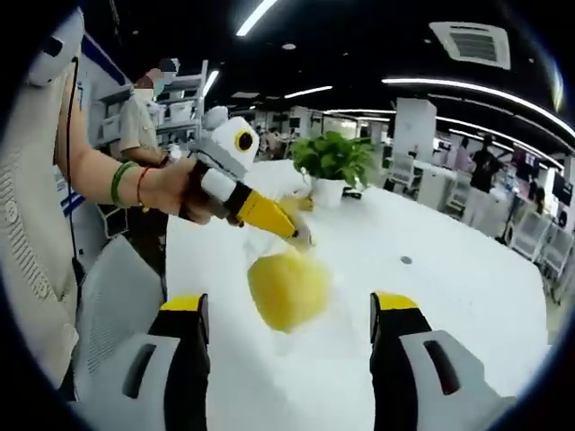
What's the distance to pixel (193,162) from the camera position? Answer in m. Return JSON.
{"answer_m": 0.19}
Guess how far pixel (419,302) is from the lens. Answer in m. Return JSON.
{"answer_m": 0.32}
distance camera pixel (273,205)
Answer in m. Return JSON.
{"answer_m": 0.16}
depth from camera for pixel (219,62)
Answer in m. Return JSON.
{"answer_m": 2.88}
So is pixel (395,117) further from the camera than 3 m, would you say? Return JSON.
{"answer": true}
